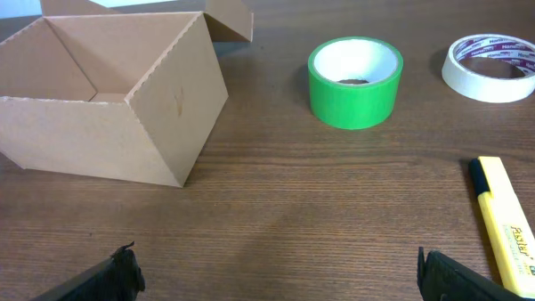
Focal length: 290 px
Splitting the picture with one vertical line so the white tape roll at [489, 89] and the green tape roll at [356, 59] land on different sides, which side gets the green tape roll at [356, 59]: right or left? left
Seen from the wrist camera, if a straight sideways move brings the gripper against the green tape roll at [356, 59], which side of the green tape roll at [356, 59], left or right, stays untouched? right
